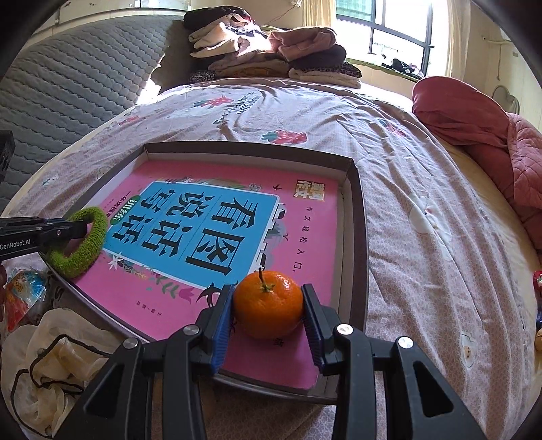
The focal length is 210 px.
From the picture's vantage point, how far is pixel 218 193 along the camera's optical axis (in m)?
0.21

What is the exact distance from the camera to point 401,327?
115mm

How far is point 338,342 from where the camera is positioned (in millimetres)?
71

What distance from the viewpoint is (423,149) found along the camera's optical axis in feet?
1.03

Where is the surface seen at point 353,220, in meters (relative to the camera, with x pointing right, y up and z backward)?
(0.071, 0.014, -0.164)

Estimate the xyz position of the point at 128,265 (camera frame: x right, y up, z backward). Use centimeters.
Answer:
(-11.9, -2.5, -14.7)

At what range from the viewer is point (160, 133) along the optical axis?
0.34m

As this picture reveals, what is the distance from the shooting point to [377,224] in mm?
184

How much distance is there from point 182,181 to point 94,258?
134 mm

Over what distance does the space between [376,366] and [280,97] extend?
0.59 m

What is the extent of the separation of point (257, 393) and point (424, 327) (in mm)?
126

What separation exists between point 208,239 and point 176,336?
105 millimetres

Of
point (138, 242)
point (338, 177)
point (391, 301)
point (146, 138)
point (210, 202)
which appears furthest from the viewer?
point (146, 138)

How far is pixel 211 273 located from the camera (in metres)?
0.14

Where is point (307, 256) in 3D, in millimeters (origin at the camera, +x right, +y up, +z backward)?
(29, -15, -155)

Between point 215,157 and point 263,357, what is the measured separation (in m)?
0.23

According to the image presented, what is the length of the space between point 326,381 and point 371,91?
1159mm

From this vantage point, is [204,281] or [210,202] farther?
[210,202]

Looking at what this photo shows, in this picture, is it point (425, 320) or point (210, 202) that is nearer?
point (425, 320)

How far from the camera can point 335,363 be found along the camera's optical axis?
0.06 meters

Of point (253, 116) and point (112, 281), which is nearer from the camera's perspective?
point (112, 281)

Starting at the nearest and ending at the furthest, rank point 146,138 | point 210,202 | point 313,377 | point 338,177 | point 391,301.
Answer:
point 313,377
point 391,301
point 210,202
point 338,177
point 146,138

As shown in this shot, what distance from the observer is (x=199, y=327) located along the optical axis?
0.08 metres
